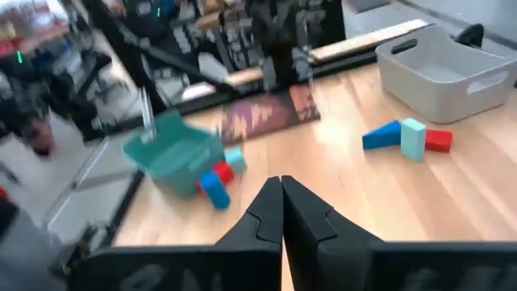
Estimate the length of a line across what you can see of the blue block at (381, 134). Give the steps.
Actual size ≈ 3.3 cm
Edge pixels: (380, 127), (383, 147)
Size in the image = √((383 − 380)² + (147 − 127)²) = 20 px
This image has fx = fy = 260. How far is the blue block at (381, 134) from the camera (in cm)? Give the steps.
Depth = focal length × actual size ÷ size in the image = 260 × 3.3 ÷ 20 = 42.9 cm
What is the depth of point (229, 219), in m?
0.405
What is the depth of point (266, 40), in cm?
44.6
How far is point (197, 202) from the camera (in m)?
0.457
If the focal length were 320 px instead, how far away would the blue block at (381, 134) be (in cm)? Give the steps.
Depth = focal length × actual size ÷ size in the image = 320 × 3.3 ÷ 20 = 52.8 cm
